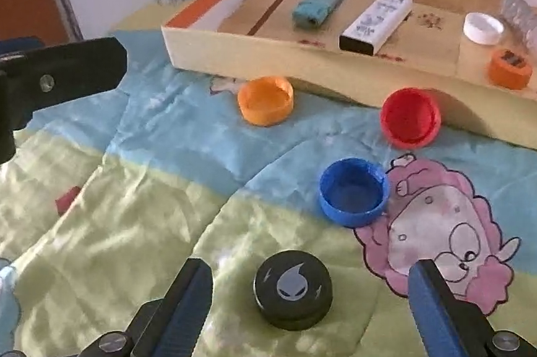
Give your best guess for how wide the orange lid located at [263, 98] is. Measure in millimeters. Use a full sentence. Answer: Width-wise, the orange lid located at [263, 98] comes in at 30 mm.
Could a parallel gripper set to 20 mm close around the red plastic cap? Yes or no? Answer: no
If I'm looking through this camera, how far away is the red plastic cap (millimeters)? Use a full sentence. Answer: The distance between the lens and the red plastic cap is 190 mm.
